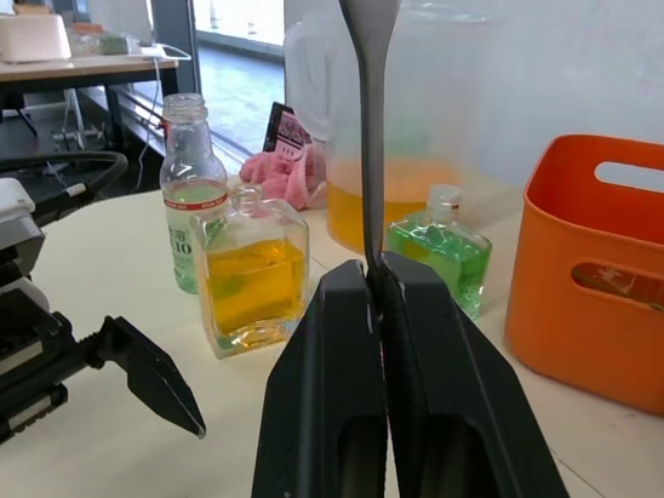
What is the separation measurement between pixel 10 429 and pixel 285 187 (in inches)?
19.66

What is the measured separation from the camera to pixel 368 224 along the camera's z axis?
0.316ft

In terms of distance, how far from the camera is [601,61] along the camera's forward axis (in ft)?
2.42

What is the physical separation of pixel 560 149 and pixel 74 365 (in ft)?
1.65

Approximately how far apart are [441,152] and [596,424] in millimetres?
297

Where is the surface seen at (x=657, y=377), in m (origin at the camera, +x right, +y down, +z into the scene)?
(0.241, 0.095, 0.355)

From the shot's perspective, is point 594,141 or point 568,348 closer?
point 568,348

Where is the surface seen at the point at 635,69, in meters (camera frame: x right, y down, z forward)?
(0.456, -0.269, 0.705)

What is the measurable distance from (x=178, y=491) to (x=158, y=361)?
12.4 centimetres

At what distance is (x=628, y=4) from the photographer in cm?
69.2

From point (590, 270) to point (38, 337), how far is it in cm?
35.9

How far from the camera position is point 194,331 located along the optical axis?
44.1 centimetres

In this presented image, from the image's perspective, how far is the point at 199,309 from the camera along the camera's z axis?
469mm

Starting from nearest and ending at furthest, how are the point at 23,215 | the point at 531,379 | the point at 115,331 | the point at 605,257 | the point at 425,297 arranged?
the point at 425,297, the point at 23,215, the point at 115,331, the point at 605,257, the point at 531,379

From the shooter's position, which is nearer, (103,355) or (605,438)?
(103,355)

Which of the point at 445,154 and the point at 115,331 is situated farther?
the point at 445,154

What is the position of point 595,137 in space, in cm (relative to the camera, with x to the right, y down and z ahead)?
(28.5, -12.1, 51.1)

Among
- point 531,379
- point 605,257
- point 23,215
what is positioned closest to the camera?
point 23,215

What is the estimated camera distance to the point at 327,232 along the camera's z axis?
0.62 metres

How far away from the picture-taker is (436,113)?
49.7 centimetres

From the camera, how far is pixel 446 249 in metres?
0.43

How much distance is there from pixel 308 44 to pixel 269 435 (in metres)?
0.54

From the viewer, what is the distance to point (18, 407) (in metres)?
0.21
